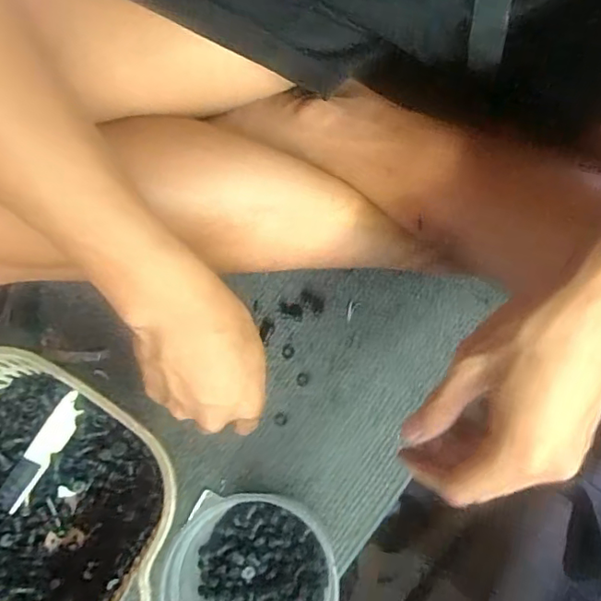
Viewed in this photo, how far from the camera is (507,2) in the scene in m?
0.339

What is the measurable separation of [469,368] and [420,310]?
0.182 meters

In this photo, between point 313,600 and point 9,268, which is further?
point 313,600

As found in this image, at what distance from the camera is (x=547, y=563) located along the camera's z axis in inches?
50.19

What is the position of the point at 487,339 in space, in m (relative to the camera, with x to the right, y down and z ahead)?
(0.094, 0.020, 0.272)

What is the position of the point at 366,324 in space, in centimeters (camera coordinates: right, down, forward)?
(5.7, 2.0, 46.0)

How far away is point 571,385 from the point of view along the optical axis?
253mm

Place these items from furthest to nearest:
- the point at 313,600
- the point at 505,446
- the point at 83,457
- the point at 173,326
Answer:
1. the point at 83,457
2. the point at 313,600
3. the point at 173,326
4. the point at 505,446

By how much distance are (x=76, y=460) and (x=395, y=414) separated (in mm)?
243

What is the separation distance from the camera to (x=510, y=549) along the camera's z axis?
1.368 meters

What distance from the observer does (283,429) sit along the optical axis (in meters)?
0.459

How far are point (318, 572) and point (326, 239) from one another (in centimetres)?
23.9

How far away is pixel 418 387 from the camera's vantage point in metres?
0.447

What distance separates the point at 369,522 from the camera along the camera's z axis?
437 millimetres

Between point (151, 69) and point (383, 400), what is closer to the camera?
point (151, 69)

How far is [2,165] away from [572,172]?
11.67 inches

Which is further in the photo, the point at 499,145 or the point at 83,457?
the point at 83,457

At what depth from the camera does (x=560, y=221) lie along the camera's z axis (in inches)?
12.24

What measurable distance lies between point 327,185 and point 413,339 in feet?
0.490

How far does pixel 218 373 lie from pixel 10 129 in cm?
17.1

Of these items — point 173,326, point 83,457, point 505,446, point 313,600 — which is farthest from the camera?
point 83,457

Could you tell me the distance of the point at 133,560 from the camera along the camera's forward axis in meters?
0.434

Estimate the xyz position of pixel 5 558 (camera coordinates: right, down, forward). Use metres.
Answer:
(-0.212, 0.188, 0.460)
